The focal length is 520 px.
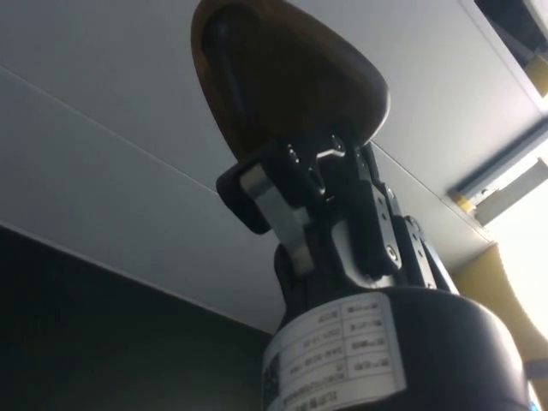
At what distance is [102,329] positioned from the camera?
1580mm

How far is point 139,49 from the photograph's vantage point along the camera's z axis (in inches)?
47.85

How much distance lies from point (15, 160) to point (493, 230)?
1566mm

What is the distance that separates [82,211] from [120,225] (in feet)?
0.39

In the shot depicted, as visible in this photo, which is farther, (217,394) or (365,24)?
(217,394)

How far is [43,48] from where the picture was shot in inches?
46.08

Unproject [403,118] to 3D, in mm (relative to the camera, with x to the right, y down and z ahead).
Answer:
(376, -282, 1535)

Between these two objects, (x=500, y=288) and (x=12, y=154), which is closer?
(x=12, y=154)

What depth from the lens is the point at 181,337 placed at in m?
1.79

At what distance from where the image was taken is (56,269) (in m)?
1.55

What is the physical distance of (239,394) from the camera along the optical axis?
1.86 m

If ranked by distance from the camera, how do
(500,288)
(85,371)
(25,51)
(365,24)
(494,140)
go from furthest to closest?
(500,288) > (494,140) > (85,371) > (365,24) > (25,51)

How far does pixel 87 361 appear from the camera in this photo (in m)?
1.50

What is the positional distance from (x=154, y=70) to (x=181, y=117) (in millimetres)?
146

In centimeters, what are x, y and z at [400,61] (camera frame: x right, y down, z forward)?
(33.5, -41.2, 140.7)

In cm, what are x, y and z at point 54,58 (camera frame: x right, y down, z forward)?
(-50.2, -35.4, 119.2)

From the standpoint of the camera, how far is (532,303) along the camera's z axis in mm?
1788

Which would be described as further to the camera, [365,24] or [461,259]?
[461,259]

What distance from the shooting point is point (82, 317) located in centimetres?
154.9

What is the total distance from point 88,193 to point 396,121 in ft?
2.99

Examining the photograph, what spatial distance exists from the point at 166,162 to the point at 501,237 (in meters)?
1.25

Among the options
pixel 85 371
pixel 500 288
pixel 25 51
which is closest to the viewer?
pixel 25 51

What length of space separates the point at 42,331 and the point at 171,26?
34.83 inches
